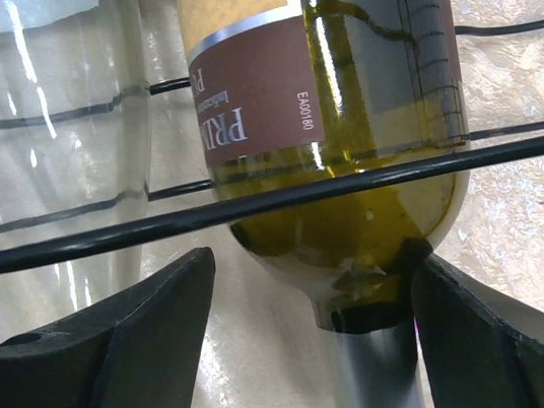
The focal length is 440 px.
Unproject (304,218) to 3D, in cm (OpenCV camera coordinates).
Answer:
(0.8, 0.4, 10.5)

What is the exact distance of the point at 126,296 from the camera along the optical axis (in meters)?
0.11

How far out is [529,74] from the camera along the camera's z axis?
0.588 feet

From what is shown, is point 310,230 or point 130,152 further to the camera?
point 130,152

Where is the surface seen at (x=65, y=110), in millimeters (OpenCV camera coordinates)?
(-79, -36, 176)

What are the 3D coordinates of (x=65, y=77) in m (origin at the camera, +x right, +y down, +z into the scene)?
(-0.078, -0.048, 0.175)

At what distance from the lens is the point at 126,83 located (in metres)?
0.18

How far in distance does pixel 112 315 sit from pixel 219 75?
59 millimetres

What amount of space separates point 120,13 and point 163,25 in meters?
0.02

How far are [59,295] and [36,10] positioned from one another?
109mm

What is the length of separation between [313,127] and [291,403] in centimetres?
13.7

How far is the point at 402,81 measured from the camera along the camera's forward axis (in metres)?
0.10

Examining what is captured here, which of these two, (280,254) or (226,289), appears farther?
(226,289)

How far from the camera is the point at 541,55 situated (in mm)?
179

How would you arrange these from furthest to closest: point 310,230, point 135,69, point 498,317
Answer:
point 135,69 → point 310,230 → point 498,317

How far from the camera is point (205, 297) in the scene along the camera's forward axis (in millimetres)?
138

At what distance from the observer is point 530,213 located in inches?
7.26

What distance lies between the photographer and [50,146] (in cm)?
17.7

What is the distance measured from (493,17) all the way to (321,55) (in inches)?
4.83

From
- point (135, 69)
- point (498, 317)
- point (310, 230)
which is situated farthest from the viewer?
point (135, 69)

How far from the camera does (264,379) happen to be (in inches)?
7.40

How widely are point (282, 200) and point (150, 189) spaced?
4.37 inches

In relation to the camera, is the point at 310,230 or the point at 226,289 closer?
the point at 310,230
